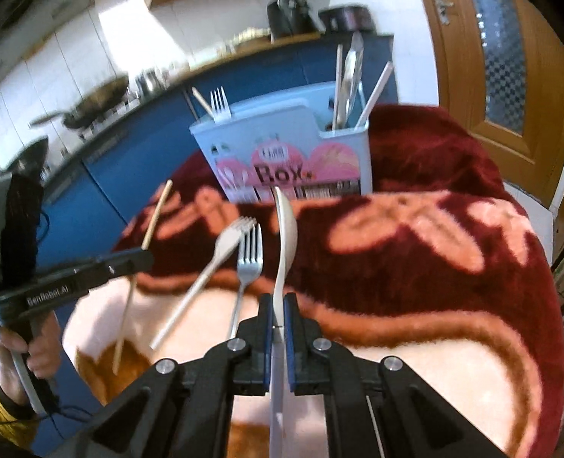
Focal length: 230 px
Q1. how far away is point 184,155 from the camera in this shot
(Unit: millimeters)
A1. 677mm.

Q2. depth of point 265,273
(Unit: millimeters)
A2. 194mm.

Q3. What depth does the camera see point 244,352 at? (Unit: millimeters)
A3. 73mm.

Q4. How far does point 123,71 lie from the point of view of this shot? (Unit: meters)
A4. 0.717m.

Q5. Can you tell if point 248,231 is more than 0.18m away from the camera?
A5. Yes.

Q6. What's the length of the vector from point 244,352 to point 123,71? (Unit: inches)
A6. 50.2in.

